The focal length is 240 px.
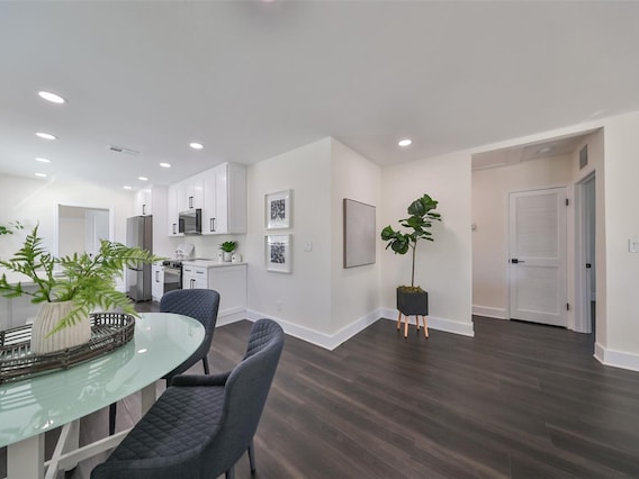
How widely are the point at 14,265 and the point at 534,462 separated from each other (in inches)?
108

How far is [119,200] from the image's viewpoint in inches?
223

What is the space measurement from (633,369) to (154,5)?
4655mm

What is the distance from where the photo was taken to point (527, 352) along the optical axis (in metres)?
2.70

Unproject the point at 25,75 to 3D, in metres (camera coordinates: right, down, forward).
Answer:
(-2.17, -1.20, 1.70)

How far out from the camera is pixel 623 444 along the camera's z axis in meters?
1.54

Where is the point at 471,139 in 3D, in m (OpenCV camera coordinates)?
(1.83, -1.20, 2.95)

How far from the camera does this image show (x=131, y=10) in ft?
4.13

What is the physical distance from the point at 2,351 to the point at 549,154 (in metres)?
5.37

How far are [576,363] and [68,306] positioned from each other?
13.2 ft

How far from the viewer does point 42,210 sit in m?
4.67

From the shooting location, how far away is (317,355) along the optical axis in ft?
8.58

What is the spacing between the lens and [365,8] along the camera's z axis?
4.23 ft

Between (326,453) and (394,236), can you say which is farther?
(394,236)

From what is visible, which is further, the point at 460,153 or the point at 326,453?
the point at 460,153

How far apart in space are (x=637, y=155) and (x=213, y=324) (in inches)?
162

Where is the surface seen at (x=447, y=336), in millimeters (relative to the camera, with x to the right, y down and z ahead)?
(1635, 1249, 3147)

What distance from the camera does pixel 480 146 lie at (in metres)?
3.14

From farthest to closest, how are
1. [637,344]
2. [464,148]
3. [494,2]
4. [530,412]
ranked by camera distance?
1. [464,148]
2. [637,344]
3. [530,412]
4. [494,2]

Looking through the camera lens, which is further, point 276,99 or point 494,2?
point 276,99

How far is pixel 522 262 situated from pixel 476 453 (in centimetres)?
319

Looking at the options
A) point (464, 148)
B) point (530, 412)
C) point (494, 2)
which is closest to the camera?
point (494, 2)

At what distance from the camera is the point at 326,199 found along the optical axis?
9.41ft
